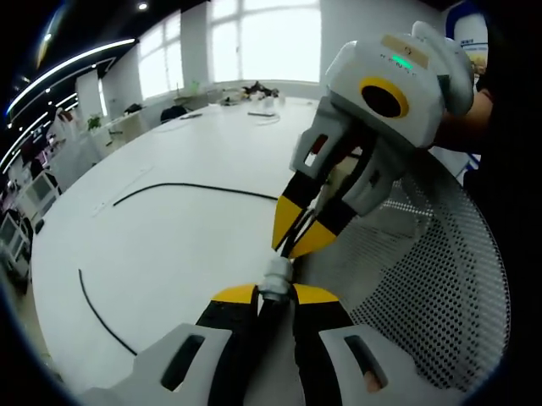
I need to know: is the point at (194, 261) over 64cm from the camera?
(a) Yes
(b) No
b
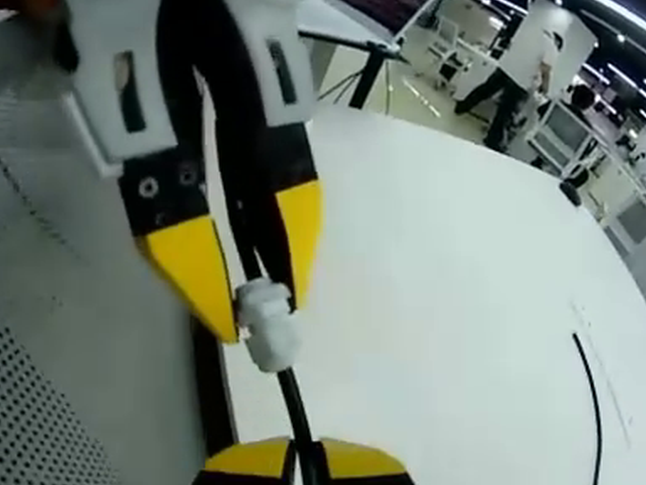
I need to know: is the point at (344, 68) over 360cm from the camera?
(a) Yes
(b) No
b
